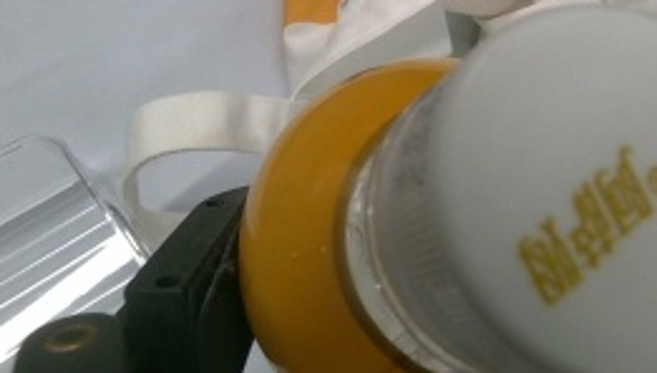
- farther-by the surface at (76, 308) vs the surface at (305, 94): 5.9 cm
- farther-by the surface at (33, 255) vs the surface at (308, 346): 22.2 cm
- farther-by the surface at (225, 109) vs the surface at (76, 344): 14.7 cm
- measured distance the surface at (305, 364) to the surface at (33, 255): 26.8 cm
